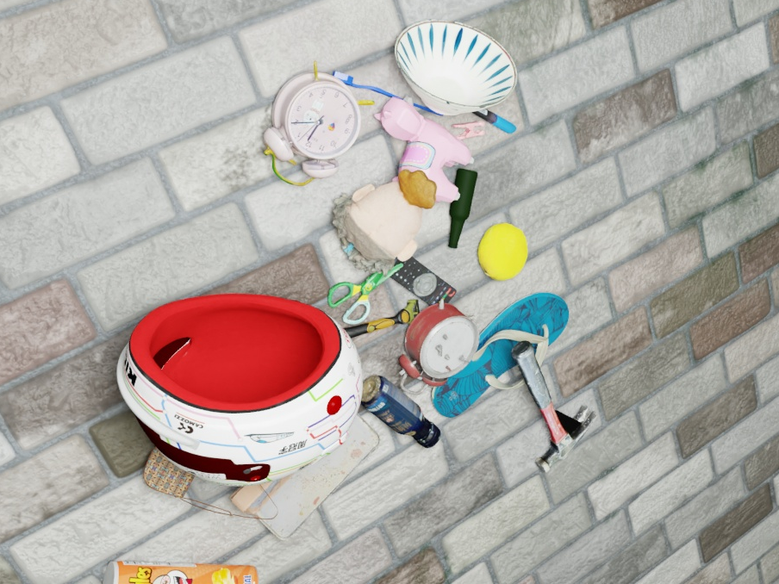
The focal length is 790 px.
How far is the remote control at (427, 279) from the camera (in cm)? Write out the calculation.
Edges: (396, 262), (450, 301)
Actual size parallel to the image plane ≈ 10.4 cm
Apparent size = √((450 − 396)² + (301 − 262)²) = 67 px
Distance = focal length × actual size / apparent size = 790 × 10.4 / 67 = 122.6 cm
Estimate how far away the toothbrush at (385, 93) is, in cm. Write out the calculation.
Edges: (332, 72), (441, 115)
Actual size parallel to the image plane ≈ 16.8 cm
Apparent size = √((441 − 332)² + (115 − 72)²) = 117 px
Distance = focal length × actual size / apparent size = 790 × 16.8 / 117 = 113.4 cm
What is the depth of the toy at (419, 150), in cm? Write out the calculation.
Edges: (387, 100), (471, 163)
Actual size parallel to the image plane ≈ 15.2 cm
Apparent size = √((471 − 387)² + (163 − 100)²) = 105 px
Distance = focal length × actual size / apparent size = 790 × 15.2 / 105 = 114.4 cm
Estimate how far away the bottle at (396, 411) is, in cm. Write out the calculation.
Edges: (363, 383), (438, 442)
Actual size parallel to the image plane ≈ 15.0 cm
Apparent size = √((438 − 363)² + (442 − 383)²) = 95 px
Distance = focal length × actual size / apparent size = 790 × 15.0 / 95 = 124.7 cm
